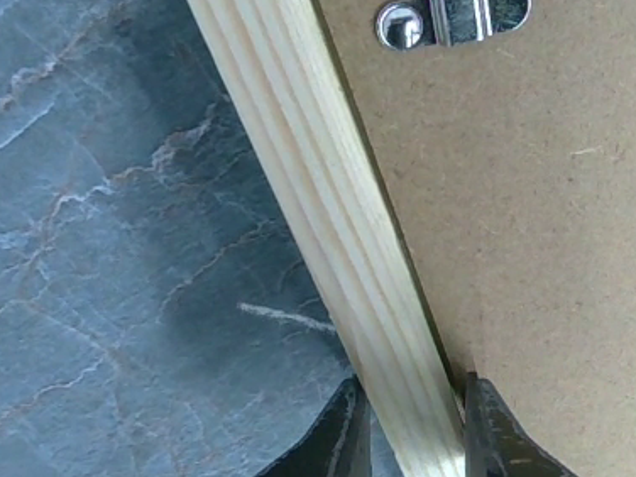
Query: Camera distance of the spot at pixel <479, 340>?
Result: approximately 15.0 centimetres
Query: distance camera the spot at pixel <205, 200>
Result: approximately 13.6 centimetres
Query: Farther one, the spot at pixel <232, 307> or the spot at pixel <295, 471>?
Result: the spot at pixel <232, 307>
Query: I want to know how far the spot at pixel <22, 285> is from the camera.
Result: approximately 13.9 centimetres
